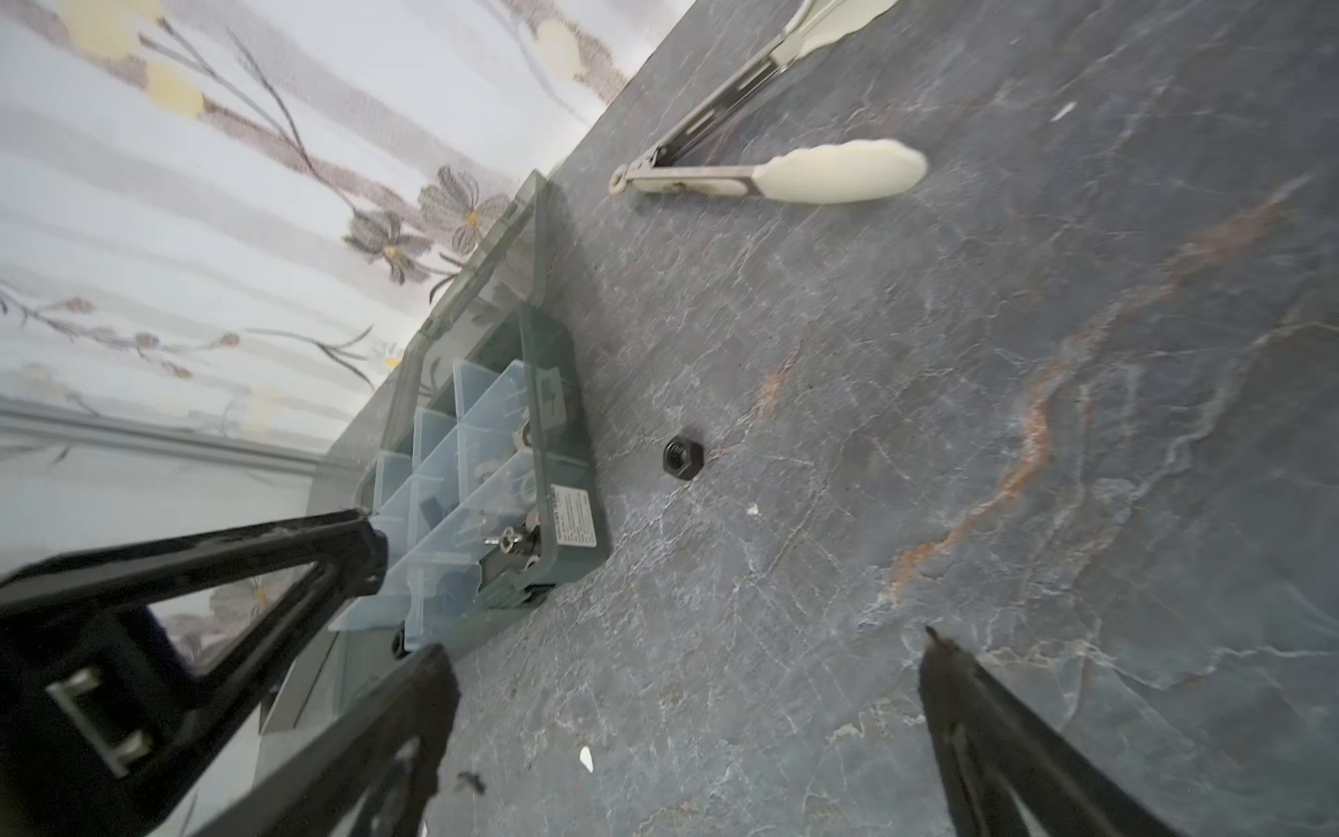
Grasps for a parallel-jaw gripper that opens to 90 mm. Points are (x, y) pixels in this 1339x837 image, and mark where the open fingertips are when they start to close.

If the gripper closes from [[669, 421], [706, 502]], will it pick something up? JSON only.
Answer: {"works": true}

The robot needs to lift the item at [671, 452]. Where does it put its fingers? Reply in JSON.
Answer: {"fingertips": [[676, 498], [697, 420]]}

